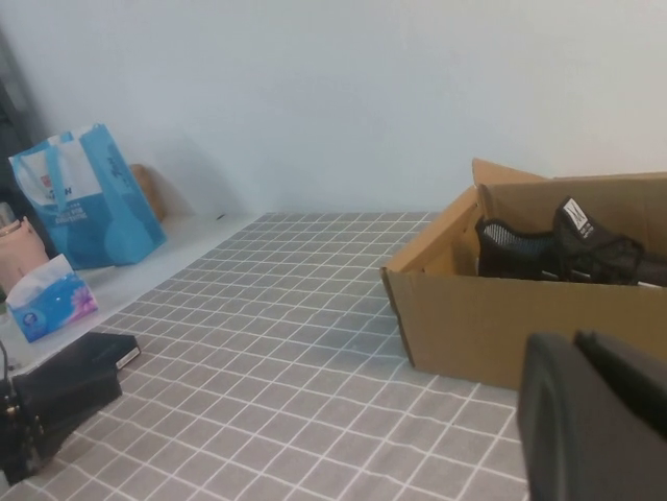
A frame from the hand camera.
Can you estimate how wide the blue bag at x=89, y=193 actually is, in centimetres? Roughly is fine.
23
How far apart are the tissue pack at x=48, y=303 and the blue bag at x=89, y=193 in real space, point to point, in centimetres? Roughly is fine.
27
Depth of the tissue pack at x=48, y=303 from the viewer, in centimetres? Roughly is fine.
109
